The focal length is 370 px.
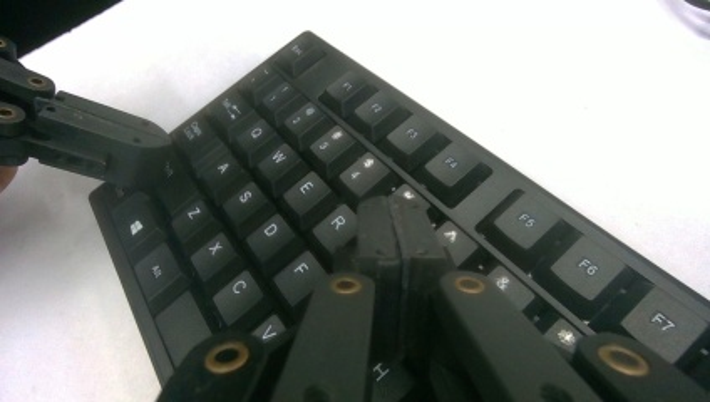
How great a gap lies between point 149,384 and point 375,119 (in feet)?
0.407

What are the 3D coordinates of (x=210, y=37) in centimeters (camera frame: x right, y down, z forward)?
(-9.1, -10.3, 22.9)

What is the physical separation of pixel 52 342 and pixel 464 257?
162 mm

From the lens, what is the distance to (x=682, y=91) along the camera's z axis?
0.139m

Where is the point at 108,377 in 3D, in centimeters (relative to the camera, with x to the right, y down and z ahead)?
(-9.0, 6.4, 13.2)

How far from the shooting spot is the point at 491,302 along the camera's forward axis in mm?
63

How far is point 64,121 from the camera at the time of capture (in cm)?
12.4

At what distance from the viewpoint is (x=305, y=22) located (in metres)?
0.215

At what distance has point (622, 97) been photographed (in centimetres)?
14.4

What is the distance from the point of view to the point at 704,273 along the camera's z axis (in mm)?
108

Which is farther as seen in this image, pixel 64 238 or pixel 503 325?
pixel 64 238

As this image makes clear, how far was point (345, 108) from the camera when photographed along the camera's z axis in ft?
0.471

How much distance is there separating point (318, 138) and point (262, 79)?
0.154 feet

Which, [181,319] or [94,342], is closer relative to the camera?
[181,319]

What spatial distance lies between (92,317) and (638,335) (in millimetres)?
183

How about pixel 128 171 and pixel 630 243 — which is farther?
pixel 128 171

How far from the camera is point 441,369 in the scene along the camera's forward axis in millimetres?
70

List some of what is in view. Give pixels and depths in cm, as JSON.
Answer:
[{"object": "keyboard", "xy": [277, 168], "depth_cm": 13.5}]
